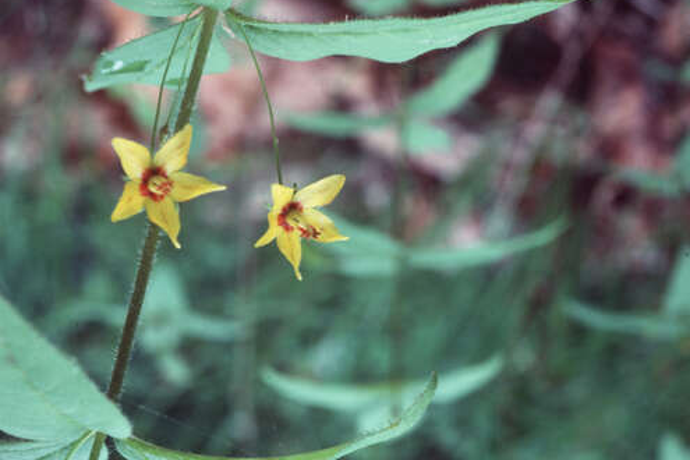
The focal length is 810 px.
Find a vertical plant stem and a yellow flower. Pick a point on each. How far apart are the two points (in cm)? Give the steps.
Vertical plant stem: pixel (152, 230), depth ≈ 12.2 cm
Yellow flower: pixel (158, 181), depth ≈ 12.4 cm
Gap in the image plane ≈ 0.7 cm
Depth gap = 12.4 − 12.2 = 0.2 cm
Straight-line distance = √(gap in the image plane² + depth gap²) = √(0.7² + 0.2²) = 0.7 cm
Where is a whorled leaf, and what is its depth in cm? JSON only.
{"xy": [23, 371], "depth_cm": 10.4}
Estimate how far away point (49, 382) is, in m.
0.11
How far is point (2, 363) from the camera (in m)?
0.10
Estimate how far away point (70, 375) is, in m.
0.10
